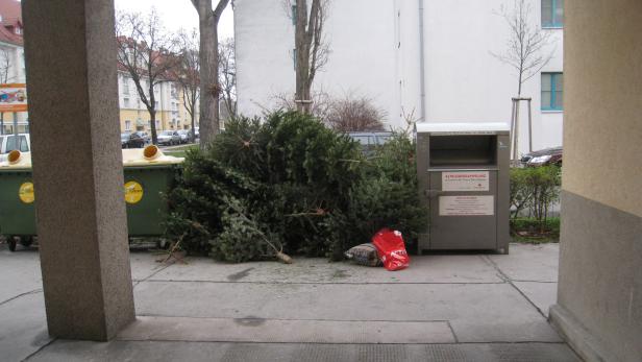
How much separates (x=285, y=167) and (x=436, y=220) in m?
1.99

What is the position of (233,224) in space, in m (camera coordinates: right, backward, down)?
(-1.03, -6.94, 0.52)

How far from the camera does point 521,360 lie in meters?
3.93

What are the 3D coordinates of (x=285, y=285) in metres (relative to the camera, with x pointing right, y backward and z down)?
(-0.36, -5.96, 1.06)

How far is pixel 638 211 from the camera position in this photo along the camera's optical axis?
3.18 metres

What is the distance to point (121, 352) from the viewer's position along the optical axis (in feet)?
13.8

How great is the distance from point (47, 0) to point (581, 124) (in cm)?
385

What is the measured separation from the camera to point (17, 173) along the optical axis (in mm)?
8125

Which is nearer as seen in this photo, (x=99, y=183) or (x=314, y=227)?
(x=99, y=183)

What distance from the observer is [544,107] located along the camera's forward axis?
22.4m

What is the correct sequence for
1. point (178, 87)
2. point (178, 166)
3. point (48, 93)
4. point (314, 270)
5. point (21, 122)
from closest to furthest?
point (48, 93) < point (314, 270) < point (178, 166) < point (21, 122) < point (178, 87)

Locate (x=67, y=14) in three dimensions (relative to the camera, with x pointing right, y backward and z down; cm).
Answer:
(-179, -414, -117)

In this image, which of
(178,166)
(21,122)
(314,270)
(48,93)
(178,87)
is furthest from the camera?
(178,87)

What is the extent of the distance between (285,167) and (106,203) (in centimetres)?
330

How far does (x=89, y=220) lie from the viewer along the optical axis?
14.0 ft

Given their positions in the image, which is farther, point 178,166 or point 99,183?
point 178,166

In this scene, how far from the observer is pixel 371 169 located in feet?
24.1

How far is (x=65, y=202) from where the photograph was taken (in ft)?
14.0

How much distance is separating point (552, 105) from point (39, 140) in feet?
69.8

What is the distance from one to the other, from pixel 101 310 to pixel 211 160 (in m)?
3.34

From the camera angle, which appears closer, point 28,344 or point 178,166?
point 28,344

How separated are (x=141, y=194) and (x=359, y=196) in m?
2.93

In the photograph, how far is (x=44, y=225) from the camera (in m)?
4.34
